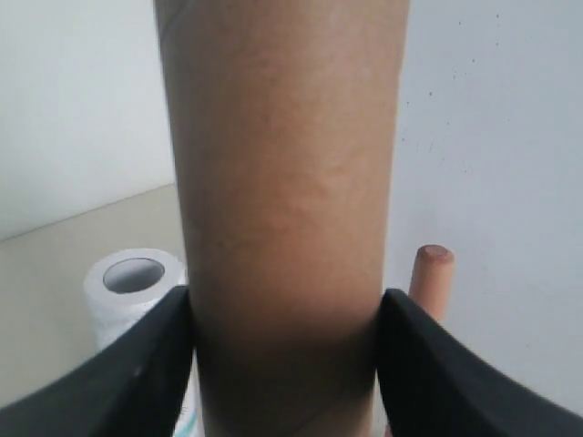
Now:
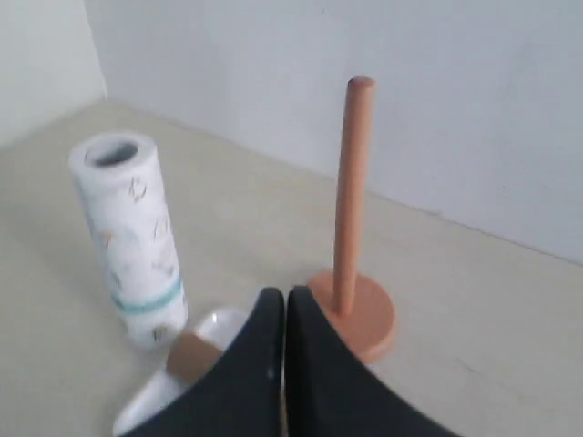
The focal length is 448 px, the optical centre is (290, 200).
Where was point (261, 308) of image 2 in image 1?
on the gripper
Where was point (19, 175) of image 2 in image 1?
[77, 246]
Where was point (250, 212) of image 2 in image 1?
hidden
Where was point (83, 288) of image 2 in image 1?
hidden
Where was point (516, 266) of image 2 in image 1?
out of view
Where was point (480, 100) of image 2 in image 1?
out of view
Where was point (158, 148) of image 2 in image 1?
hidden
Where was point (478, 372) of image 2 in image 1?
out of view
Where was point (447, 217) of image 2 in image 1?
hidden
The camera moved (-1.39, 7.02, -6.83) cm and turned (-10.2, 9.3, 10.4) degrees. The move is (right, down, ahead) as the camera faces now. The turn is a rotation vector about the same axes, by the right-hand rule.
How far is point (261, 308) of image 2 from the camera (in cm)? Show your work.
Same point in image 1: it moves with the camera, so can't triangulate
Estimated depth ~ 10.3 cm
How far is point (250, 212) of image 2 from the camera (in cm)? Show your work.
Same point in image 1: hidden, so can't triangulate
Estimated depth ~ 75.2 cm
